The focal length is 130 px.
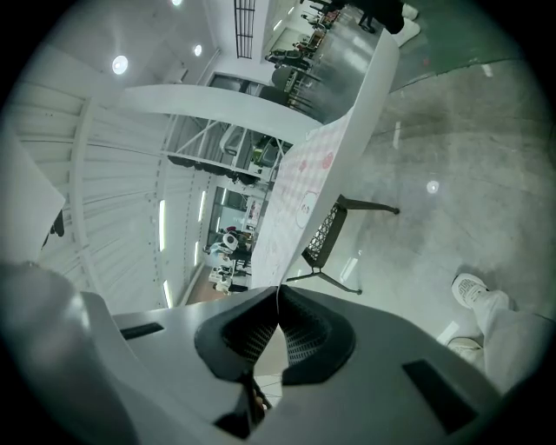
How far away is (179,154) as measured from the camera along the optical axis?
3.211 ft

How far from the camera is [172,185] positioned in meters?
2.721

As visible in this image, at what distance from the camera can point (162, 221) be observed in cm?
221.9
